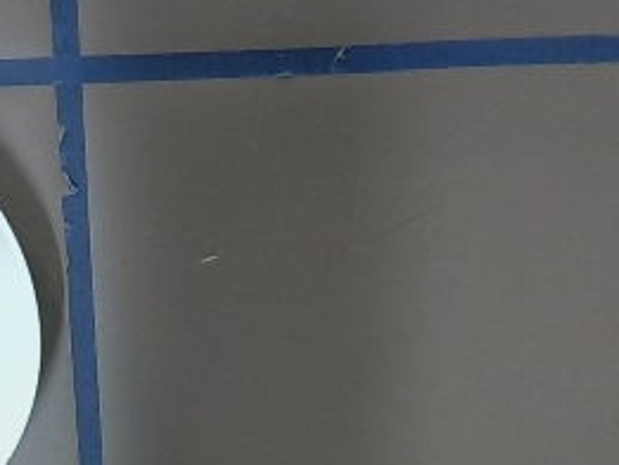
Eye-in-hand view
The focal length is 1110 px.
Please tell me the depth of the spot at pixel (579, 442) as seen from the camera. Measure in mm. 473
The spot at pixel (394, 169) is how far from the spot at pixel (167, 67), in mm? 94
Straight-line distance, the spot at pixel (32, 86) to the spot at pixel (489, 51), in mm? 168
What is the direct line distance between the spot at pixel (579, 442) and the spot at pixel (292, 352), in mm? 129
